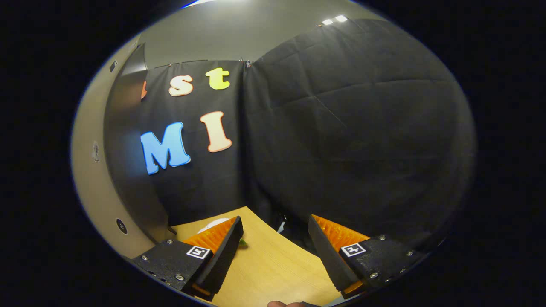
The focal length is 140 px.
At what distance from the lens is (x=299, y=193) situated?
2.506ft

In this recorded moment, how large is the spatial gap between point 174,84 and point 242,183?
1.089 m

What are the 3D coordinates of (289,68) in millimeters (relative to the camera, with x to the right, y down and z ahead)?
(103, -664, 727)

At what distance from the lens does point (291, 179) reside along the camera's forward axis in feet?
2.601

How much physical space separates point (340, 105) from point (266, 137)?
0.522m

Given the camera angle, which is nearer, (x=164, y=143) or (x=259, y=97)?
(x=164, y=143)

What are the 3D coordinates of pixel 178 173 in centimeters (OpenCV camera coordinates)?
(-59.1, 11.7, 70.0)

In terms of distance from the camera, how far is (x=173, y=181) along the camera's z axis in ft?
2.189

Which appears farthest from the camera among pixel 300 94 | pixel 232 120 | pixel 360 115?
pixel 232 120

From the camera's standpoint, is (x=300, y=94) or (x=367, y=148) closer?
(x=367, y=148)

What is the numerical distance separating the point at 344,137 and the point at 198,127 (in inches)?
35.44

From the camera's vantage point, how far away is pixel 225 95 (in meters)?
0.969

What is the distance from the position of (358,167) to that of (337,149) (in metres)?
0.137

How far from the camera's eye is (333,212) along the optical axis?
0.625 m

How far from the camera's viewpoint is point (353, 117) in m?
0.505

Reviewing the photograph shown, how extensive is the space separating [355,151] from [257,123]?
26.58 inches

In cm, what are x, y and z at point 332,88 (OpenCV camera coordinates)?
(28.5, -37.9, 54.3)

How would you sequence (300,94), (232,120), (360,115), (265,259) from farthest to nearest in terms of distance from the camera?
1. (232,120)
2. (300,94)
3. (360,115)
4. (265,259)

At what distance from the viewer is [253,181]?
0.970 metres

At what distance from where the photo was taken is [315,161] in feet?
2.239

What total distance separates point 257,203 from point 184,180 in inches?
21.69

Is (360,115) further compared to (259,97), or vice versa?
(259,97)

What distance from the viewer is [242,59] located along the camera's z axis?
1163 millimetres
